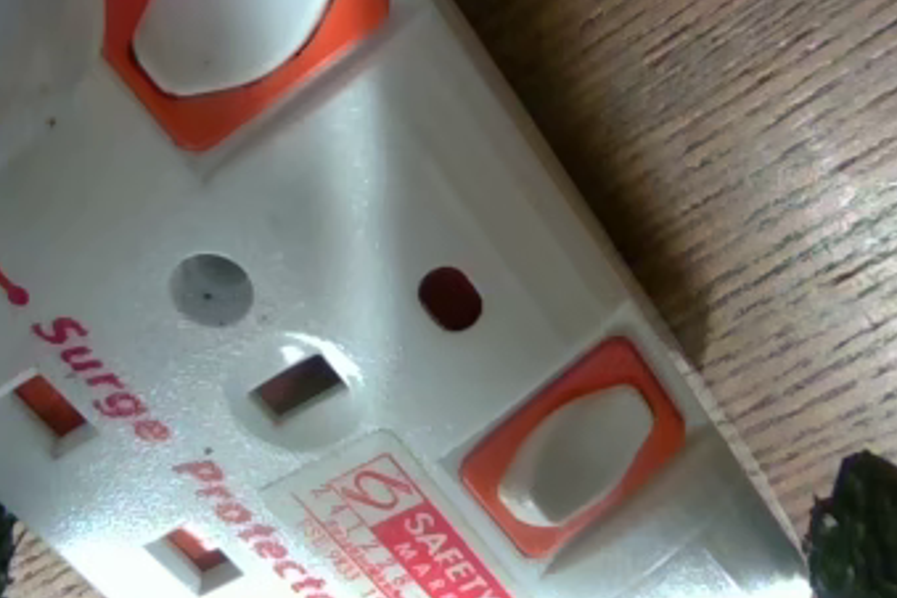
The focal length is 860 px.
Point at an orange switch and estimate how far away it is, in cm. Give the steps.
Position in the image: (594, 437)
Edge pixels: (494, 513), (659, 385)
Size in pixels = √((659 - 494)² + (513 - 385)²) = 209 px
Actual size ≈ 2.1 cm
Depth = focal length · actual size / size in pixels = 860 · 2.1 / 209 = 8.6 cm
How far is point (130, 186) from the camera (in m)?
0.072
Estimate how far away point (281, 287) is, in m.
0.076
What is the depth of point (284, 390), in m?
0.081
